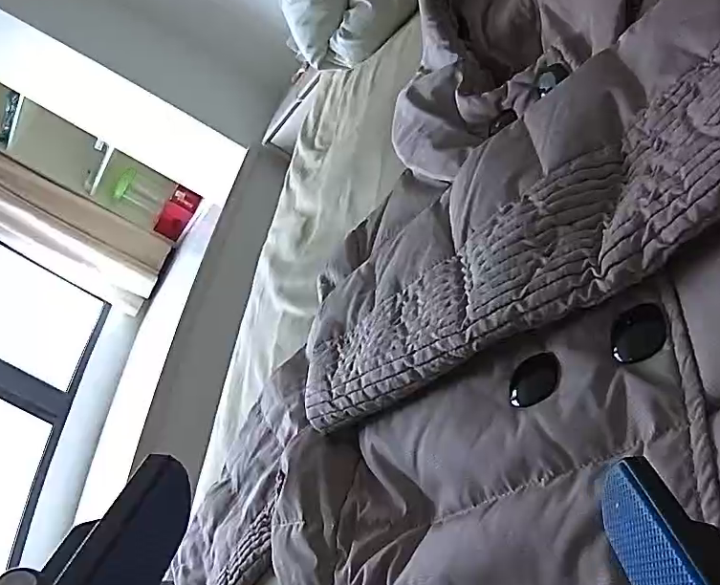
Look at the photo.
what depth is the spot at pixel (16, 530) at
Close to 1.97m.
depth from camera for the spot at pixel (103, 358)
It's roughly 2.46m from the lens.
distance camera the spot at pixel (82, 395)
Estimated at 2.35m.
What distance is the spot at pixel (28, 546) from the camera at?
Estimated at 1.93m.
